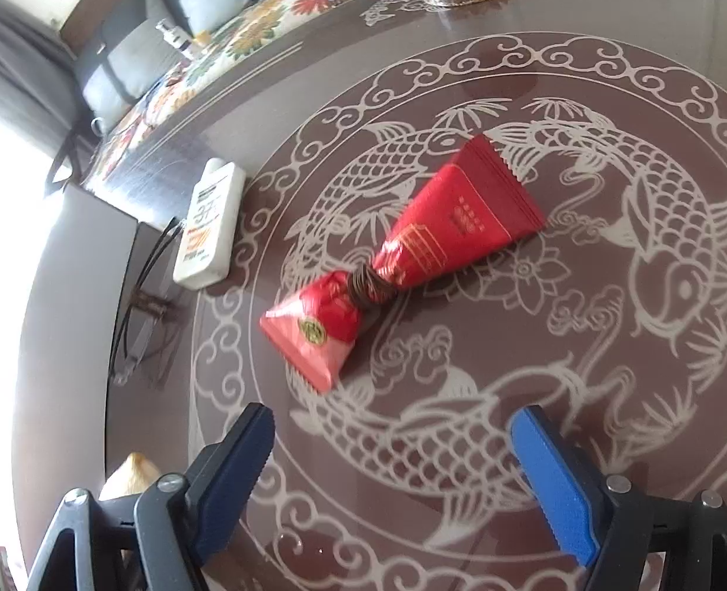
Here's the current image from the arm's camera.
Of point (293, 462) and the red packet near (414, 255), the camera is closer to the red packet near (414, 255).
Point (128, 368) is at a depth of 255 millimetres.
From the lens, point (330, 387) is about 152 millimetres away.
